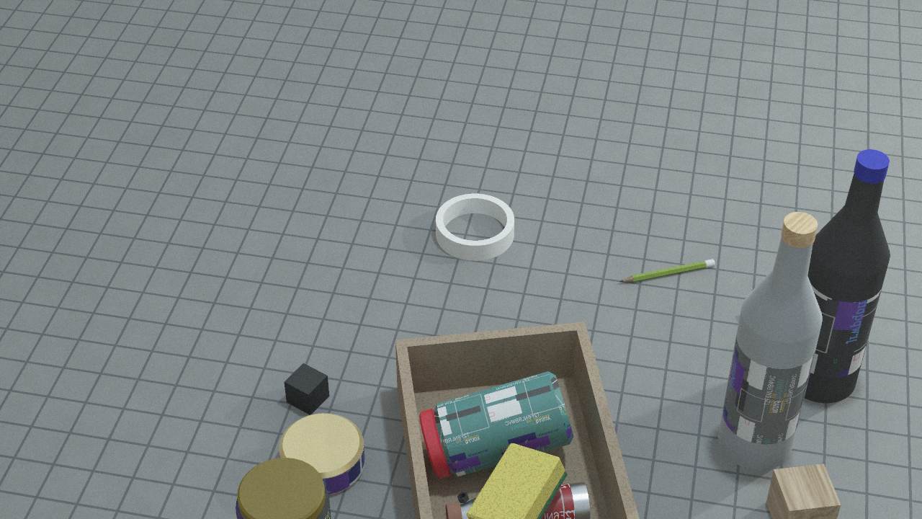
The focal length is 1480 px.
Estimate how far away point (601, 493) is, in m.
1.47
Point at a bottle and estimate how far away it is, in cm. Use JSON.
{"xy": [848, 281], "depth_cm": 144.5}
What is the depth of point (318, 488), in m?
1.32
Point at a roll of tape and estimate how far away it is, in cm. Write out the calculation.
Pixel: (475, 246)
Opposite edges: (436, 227), (513, 227)
Size in pixels = 513 − 436 = 77 px
True size ≈ 9.1 cm
Depth = focal length × true size / size in pixels = 1480 × 9.1 / 77 = 174.9 cm
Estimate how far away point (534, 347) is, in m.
1.55
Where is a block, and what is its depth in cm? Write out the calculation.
Pixel: (307, 388)
Opposite edges: (287, 378), (326, 399)
Size in pixels = √((326 − 287)² + (399 − 378)²) = 44 px
True size ≈ 4.7 cm
Depth = focal length × true size / size in pixels = 1480 × 4.7 / 44 = 158.1 cm
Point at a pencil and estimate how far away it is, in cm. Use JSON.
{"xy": [670, 271], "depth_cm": 170.4}
